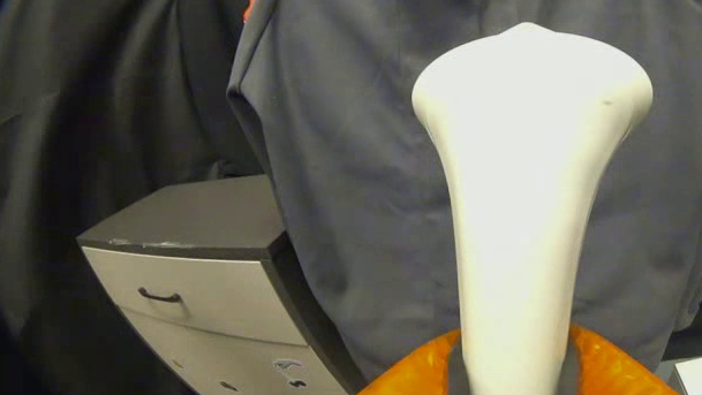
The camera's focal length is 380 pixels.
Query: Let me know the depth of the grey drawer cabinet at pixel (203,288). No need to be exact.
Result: Roughly 0.49 m.
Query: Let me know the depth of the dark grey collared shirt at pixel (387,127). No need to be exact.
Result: Roughly 0.32 m.
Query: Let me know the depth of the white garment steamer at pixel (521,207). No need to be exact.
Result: Roughly 0.11 m.
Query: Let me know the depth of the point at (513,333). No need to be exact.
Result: Roughly 0.10 m.
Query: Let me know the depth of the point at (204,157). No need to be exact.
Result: Roughly 1.32 m.
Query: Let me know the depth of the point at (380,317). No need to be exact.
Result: Roughly 0.37 m.
